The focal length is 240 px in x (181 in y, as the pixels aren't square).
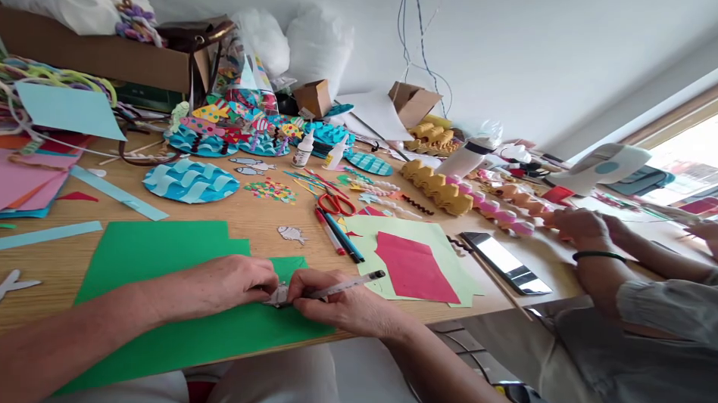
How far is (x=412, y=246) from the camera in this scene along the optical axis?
0.440 m

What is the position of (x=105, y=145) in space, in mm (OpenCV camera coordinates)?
(-415, -126, 310)

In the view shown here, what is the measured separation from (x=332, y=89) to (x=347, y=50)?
0.532ft

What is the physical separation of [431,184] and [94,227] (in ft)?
2.189

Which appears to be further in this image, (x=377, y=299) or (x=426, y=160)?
(x=426, y=160)

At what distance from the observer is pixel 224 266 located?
182 millimetres

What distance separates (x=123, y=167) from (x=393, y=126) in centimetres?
93.8

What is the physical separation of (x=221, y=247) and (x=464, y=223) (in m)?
0.531

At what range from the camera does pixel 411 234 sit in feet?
1.523

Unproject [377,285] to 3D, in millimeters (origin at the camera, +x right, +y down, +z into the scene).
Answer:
(24, 153, 334)

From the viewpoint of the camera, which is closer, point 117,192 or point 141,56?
point 117,192

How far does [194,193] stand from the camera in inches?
12.30

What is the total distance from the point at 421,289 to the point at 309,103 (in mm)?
813

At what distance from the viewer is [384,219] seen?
18.62 inches

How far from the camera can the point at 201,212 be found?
0.990 ft

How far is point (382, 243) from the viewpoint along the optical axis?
41.1 cm

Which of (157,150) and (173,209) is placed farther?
(157,150)

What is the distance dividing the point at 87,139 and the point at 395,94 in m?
1.104

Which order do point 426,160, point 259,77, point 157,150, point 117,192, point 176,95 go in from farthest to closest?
1. point 426,160
2. point 259,77
3. point 176,95
4. point 157,150
5. point 117,192

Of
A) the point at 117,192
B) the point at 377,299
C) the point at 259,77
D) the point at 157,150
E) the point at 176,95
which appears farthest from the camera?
the point at 259,77

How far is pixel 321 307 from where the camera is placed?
0.654 ft

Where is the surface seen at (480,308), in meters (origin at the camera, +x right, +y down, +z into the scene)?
(0.168, 0.205, 0.383)

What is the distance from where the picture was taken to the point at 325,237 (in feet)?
1.220
